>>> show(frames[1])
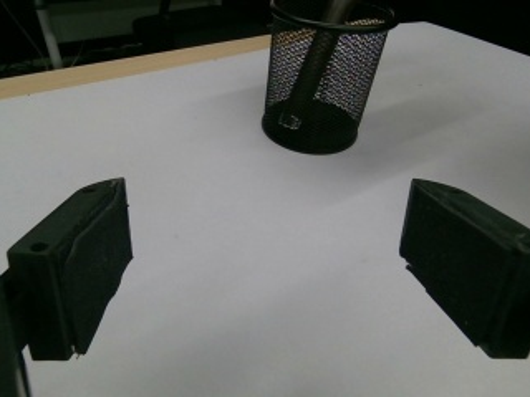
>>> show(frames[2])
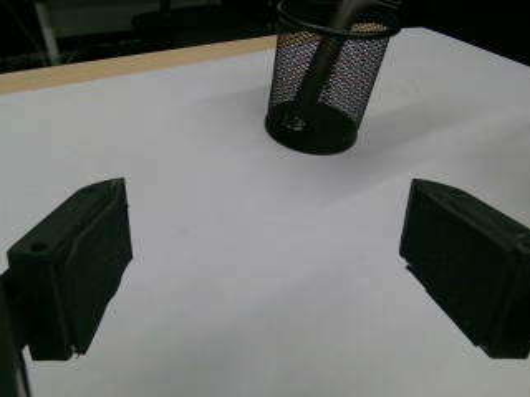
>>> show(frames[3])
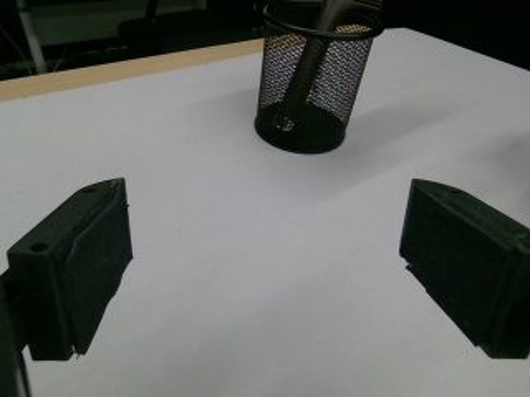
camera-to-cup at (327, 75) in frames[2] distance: 257 mm.
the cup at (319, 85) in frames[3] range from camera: 268 mm.
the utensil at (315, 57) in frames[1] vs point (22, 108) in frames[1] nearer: The utensil at (315, 57) in frames[1].
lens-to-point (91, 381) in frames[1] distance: 150 mm.
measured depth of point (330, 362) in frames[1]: 168 mm.
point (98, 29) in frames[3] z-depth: 1498 mm.
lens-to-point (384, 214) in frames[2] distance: 257 mm.
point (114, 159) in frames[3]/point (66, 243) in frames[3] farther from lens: Point (114, 159) in frames[3].
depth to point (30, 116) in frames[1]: 297 mm.
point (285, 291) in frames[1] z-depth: 194 mm.
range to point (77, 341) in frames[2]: 72 mm.
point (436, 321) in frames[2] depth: 198 mm.
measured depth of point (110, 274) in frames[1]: 86 mm.
